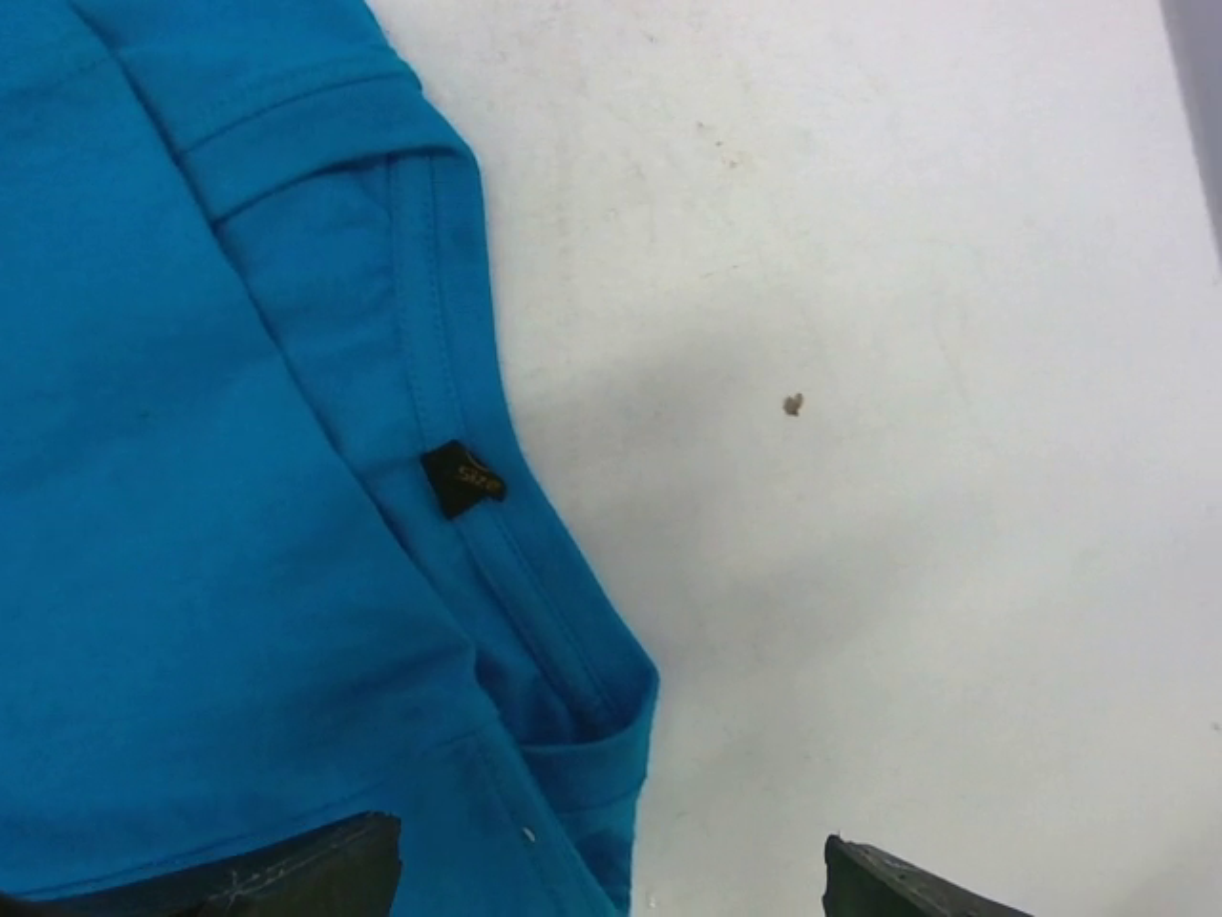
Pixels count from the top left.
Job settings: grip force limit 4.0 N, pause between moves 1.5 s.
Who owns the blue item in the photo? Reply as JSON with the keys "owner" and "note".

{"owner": null, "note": "The photo can't tell us who owns it."}

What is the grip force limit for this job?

4.0 N

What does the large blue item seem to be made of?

Woven or knitted fabric

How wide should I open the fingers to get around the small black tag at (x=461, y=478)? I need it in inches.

0.5

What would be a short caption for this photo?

Blue garment on a white surface

